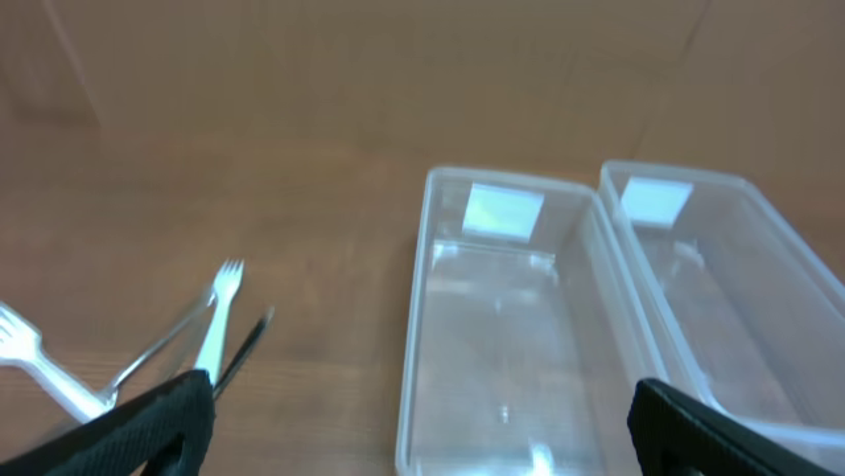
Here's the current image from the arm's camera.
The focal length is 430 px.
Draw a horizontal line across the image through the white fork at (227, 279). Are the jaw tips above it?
no
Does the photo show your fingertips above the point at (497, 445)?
yes
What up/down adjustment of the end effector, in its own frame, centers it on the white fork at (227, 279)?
down 15.7 cm
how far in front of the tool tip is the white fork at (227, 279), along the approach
30.3 cm
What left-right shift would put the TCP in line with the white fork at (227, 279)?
left 20.1 cm
